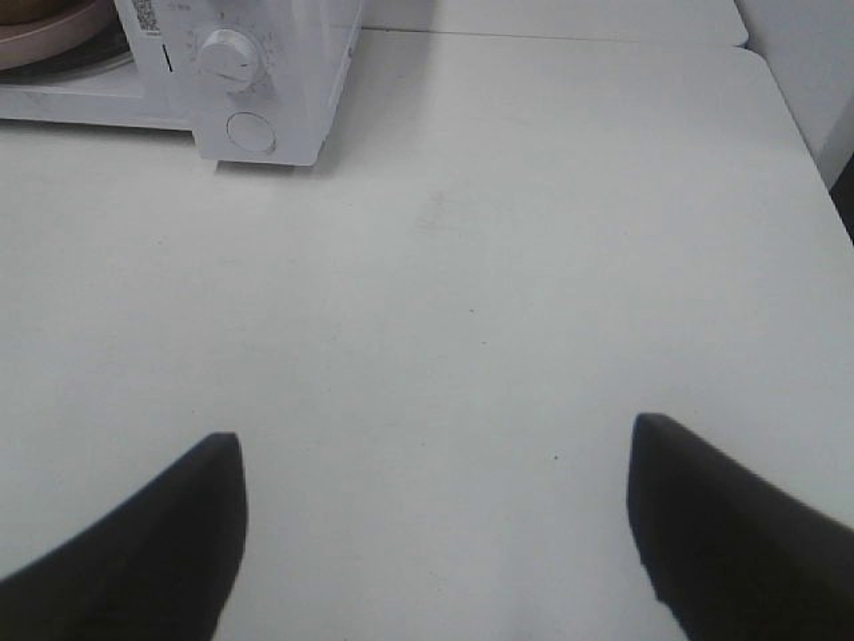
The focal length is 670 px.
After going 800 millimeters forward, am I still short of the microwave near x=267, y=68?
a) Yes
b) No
b)
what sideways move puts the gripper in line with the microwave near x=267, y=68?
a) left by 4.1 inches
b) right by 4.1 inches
a)
